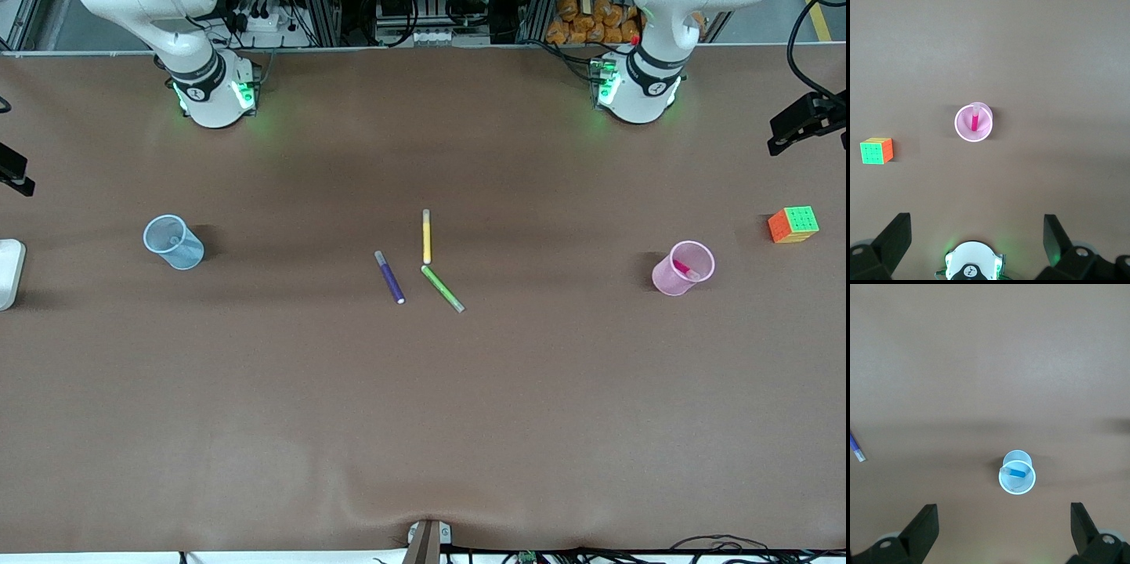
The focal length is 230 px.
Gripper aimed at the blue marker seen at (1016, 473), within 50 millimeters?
Nope
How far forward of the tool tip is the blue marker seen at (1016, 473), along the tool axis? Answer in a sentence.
Looking down the gripper's axis, the fingertips are behind the blue marker seen at (1016, 473) by 417 millimeters.
